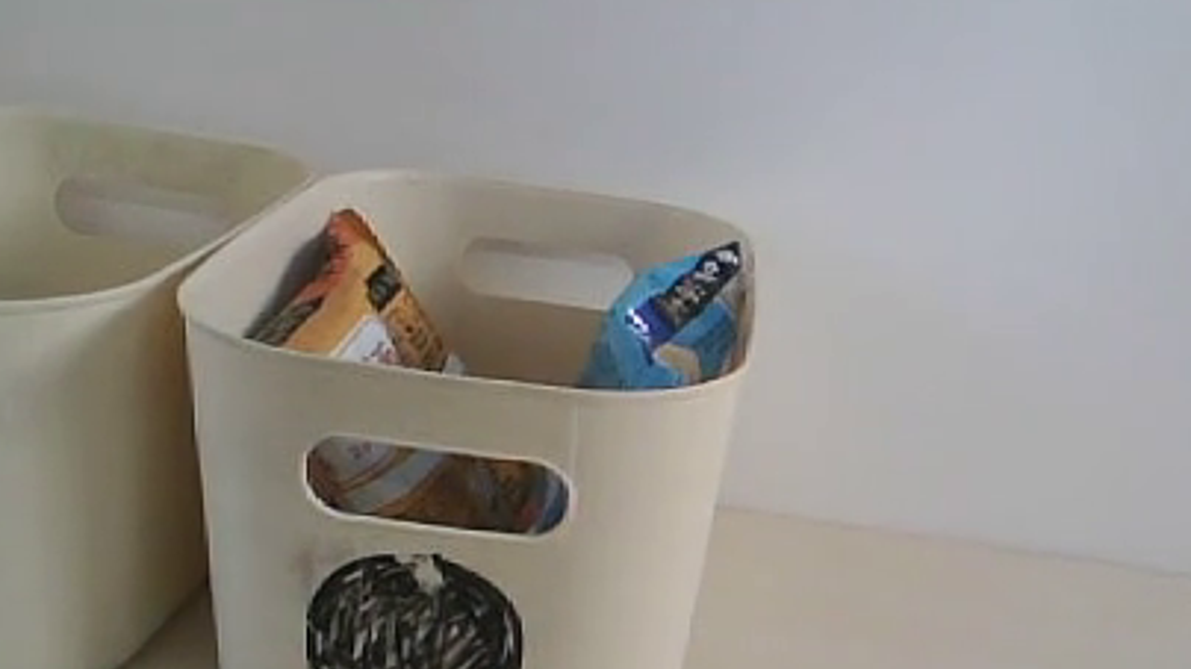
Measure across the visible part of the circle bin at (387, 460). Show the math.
Physical size ≈ 15.7 cm
Endpoints: (198, 437), (713, 501)
Size in pixels = sqrt((713 - 198)^2 + (501 - 437)^2) = 519 px
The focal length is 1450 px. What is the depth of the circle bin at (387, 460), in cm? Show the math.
Depth = focal length * physical size / size in pixels = 1450 * 15.7 / 519 = 43.9 cm
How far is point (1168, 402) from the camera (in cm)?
66.4
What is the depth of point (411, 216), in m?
0.628
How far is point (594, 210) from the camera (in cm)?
63.5
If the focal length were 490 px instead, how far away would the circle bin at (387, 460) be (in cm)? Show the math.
Depth = focal length * physical size / size in pixels = 490 * 15.7 / 519 = 14.8 cm
